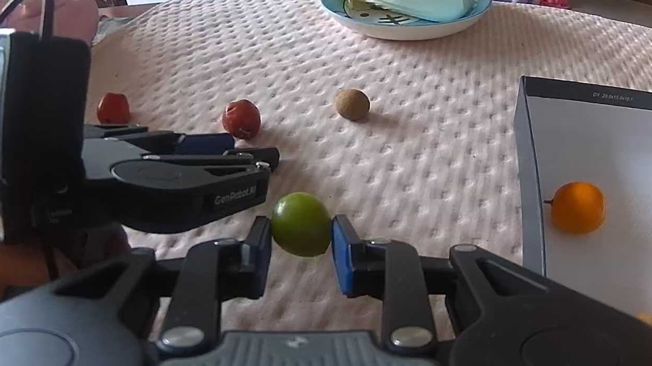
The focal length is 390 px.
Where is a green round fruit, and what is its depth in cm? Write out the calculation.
Position in the image: (301, 225)
Edge pixels: (301, 192), (301, 257)
Apparent size = 257 − 192 = 65 px
Real size ≈ 2.3 cm
Distance = focal length × real size ÷ apparent size = 390 × 2.3 ÷ 65 = 13.8 cm
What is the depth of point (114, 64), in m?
0.468
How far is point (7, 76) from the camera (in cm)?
9.5
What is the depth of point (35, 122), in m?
0.107
